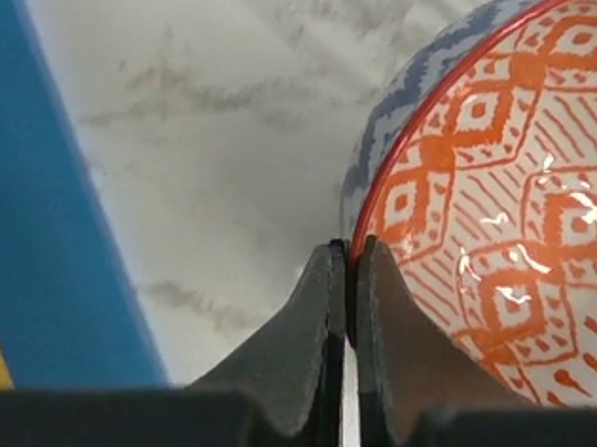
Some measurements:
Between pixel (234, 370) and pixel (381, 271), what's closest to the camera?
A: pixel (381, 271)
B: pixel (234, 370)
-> B
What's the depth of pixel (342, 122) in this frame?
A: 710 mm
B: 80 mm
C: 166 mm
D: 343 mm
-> D
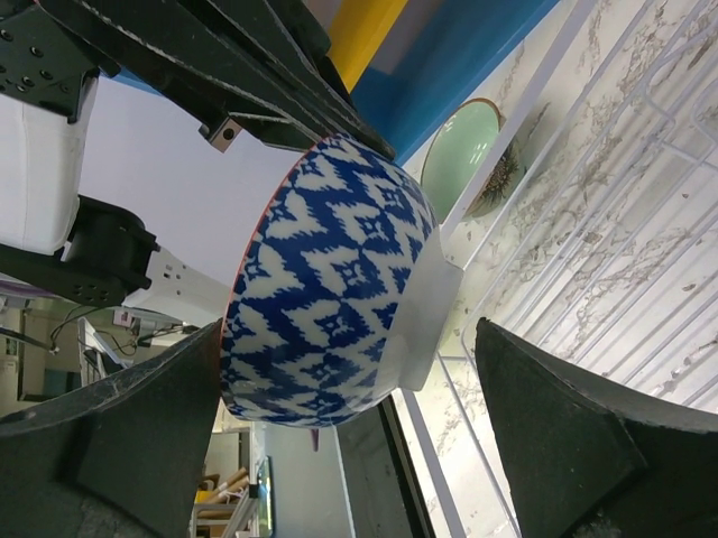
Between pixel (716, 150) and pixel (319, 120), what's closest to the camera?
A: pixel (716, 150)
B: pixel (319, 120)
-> B
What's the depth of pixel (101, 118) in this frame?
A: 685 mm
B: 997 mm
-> A
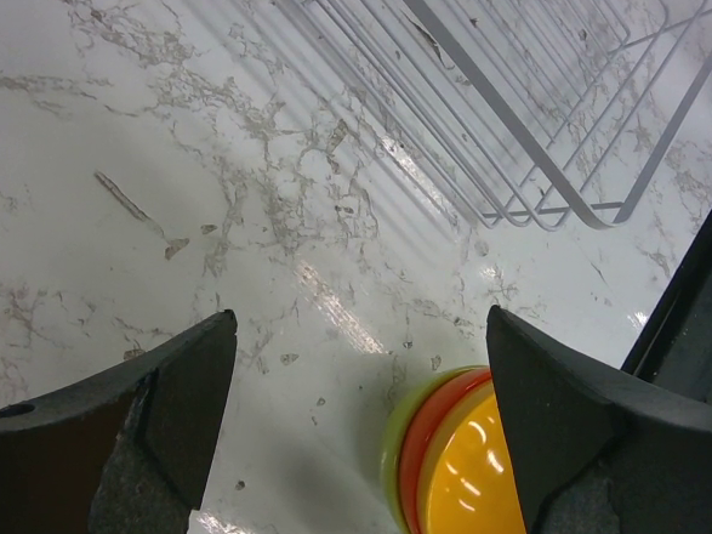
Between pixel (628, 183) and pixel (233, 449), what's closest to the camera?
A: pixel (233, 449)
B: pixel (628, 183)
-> A
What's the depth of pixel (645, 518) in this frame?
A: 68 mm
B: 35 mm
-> A
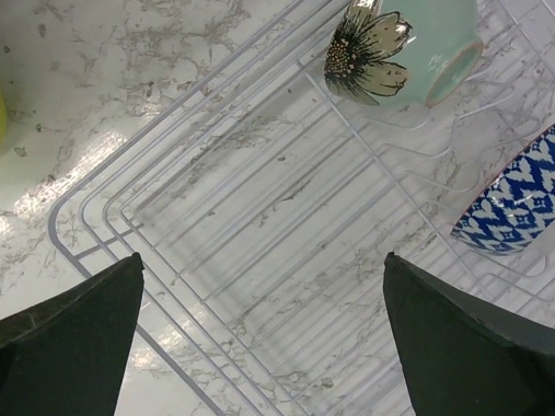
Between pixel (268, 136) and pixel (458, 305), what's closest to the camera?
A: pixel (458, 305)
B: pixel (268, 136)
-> A
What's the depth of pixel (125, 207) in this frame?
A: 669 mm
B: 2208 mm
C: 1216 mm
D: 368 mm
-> D
